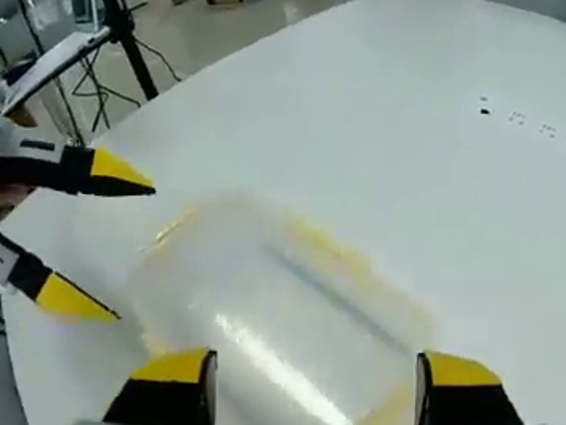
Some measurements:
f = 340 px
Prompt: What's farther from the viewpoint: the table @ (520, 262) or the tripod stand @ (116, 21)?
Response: tripod stand

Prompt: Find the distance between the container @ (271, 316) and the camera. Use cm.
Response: 22.6

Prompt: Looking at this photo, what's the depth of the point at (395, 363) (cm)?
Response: 18.4

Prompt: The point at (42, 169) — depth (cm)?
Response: 18.0

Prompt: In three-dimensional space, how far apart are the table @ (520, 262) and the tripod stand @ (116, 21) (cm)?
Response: 86.9

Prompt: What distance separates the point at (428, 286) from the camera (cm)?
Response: 21.0

